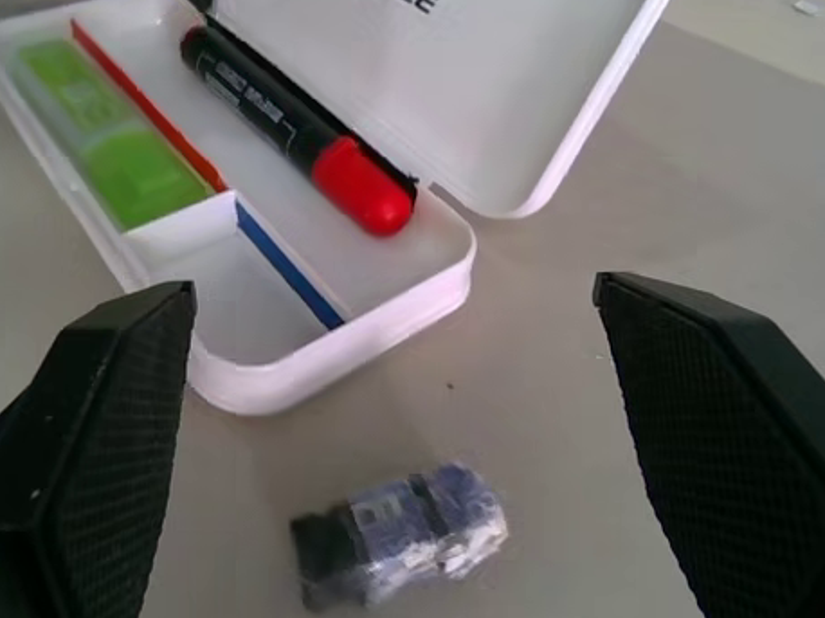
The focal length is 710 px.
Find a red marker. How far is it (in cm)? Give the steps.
Location: (289, 125)
Edge pixels: (279, 147), (313, 110)
Apparent span = √((313 - 279)² + (147 - 110)²) = 50 px
Physical span ≈ 1.7 cm
Depth = focal length · physical span / apparent span = 710 · 1.7 / 50 = 24.1 cm
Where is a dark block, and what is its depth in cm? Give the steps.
Location: (395, 534)
Edge pixels: (299, 572), (501, 505)
Apparent span = √((501 - 299)² + (572 - 505)²) = 213 px
Physical span ≈ 4.3 cm
Depth = focal length · physical span / apparent span = 710 · 4.3 / 213 = 14.3 cm
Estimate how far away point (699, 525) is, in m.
0.07
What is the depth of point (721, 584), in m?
0.07
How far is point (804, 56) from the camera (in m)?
0.32
